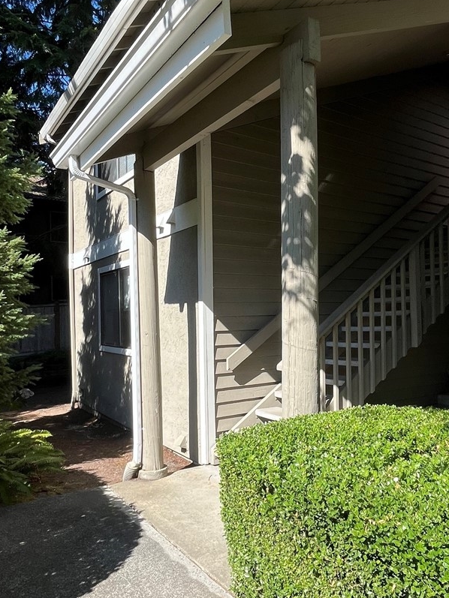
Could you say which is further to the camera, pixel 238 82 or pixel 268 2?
pixel 238 82

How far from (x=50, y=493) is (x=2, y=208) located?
343 cm

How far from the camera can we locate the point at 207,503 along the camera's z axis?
4702 millimetres

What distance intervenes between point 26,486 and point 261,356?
281 cm

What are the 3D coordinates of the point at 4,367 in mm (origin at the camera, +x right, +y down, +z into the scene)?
(-2568, 835, 6218)

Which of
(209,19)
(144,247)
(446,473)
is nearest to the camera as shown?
(446,473)

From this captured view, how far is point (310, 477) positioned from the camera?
2.15m

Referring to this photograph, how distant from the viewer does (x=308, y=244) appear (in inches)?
131

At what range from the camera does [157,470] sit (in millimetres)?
5547

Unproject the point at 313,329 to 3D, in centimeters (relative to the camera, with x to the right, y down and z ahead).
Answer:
(61, 22, 335)

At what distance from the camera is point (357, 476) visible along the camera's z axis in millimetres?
2026

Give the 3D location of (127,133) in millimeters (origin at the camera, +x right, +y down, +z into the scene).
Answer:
(-926, -1608, 5185)

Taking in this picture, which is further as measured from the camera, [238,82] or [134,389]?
[134,389]

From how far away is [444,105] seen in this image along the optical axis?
7.82m

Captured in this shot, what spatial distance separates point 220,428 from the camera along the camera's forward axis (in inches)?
219

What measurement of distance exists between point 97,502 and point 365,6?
4.88m

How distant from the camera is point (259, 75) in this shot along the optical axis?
3930 mm

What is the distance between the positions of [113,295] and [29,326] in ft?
8.22

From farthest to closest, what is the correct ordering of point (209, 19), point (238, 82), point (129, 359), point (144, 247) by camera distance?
point (129, 359) > point (144, 247) > point (238, 82) > point (209, 19)

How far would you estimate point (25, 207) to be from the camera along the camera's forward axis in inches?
268

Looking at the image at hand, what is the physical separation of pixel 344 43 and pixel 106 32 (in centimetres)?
201

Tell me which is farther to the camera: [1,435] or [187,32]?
[1,435]

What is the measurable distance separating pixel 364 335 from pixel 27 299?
12.2 metres
